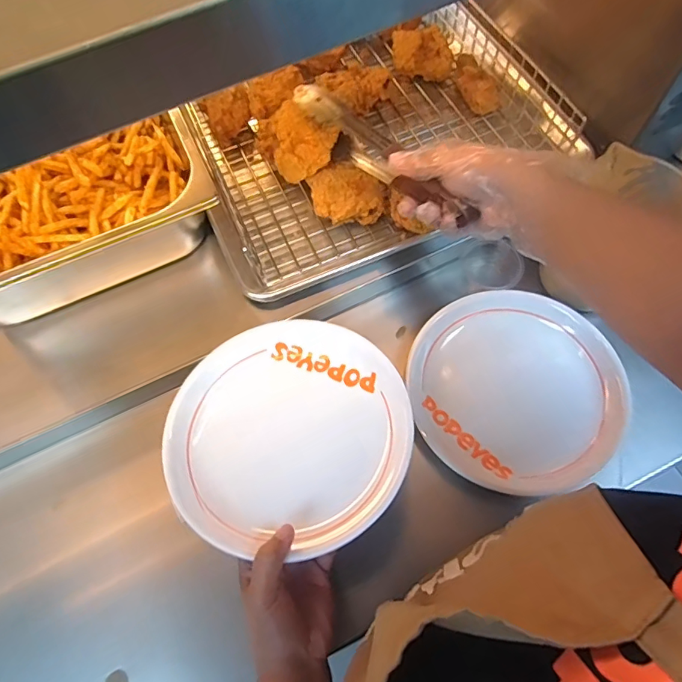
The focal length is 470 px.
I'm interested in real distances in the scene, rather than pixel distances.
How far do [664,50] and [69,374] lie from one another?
77.6cm

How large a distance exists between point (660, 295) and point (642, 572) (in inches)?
7.11

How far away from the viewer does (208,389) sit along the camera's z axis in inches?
18.65

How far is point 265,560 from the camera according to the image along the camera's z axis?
0.36 metres

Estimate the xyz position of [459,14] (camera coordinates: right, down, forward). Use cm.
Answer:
(16.8, -46.6, 67.5)

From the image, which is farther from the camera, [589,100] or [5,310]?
[589,100]

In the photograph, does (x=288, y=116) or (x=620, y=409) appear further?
(x=288, y=116)

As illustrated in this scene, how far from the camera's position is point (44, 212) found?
1.782 feet

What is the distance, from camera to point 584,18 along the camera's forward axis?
550 millimetres

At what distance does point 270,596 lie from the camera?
13.90 inches

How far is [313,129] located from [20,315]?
1.262 feet

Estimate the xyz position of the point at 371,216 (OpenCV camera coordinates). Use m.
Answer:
(0.036, -0.145, 0.553)

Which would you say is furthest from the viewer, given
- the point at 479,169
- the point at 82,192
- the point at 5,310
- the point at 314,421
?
the point at 82,192

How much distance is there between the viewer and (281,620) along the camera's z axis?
1.157 feet

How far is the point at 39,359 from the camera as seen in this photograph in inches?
22.67

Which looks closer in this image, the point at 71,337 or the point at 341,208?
the point at 341,208

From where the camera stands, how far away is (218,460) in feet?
1.43

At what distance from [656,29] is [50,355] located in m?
0.78

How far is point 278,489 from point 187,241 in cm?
31.9

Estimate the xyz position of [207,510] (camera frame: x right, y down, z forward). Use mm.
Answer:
(-114, 145, 405)

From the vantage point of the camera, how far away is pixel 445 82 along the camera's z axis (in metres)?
0.66

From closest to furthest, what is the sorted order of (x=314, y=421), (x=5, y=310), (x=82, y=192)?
(x=314, y=421)
(x=5, y=310)
(x=82, y=192)

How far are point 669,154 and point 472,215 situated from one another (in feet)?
1.33
